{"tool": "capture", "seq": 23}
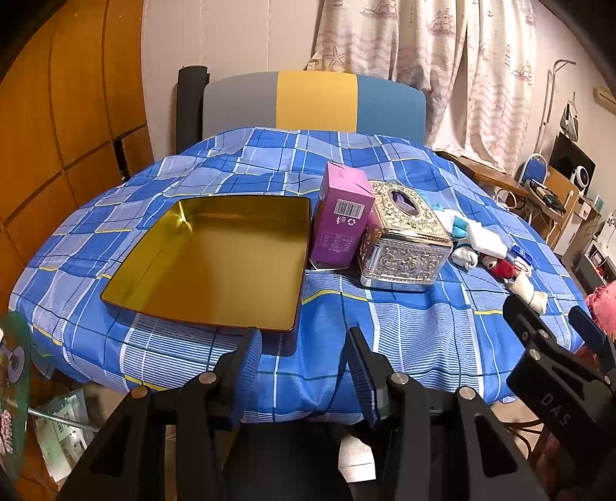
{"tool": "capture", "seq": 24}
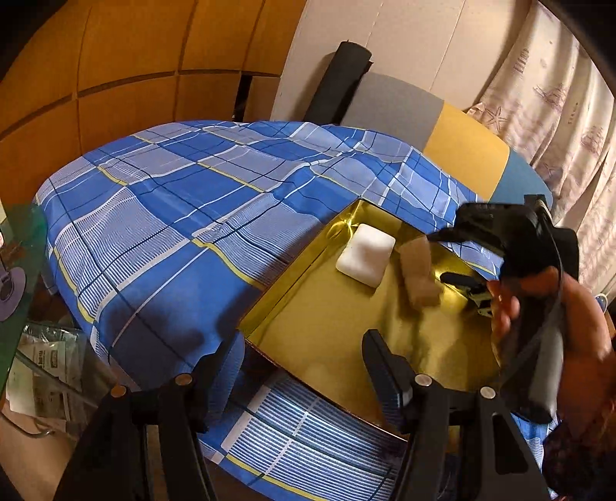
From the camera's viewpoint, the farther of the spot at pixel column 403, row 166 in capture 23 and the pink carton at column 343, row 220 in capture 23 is the spot at pixel column 403, row 166 in capture 23.
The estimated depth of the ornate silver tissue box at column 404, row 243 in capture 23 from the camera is 10.5 in.
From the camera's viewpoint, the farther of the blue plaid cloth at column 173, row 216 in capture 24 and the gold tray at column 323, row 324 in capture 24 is the blue plaid cloth.
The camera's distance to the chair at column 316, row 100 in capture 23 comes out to 35.0 in.
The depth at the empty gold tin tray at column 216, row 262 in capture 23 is 14.0 in.
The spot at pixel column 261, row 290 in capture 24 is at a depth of 9.3 in.
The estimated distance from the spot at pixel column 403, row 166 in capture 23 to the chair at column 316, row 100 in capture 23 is 21.4 in.
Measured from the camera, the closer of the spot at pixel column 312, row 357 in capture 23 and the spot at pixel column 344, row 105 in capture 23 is the spot at pixel column 312, row 357 in capture 23.
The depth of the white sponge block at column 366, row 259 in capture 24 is 11.0 in.
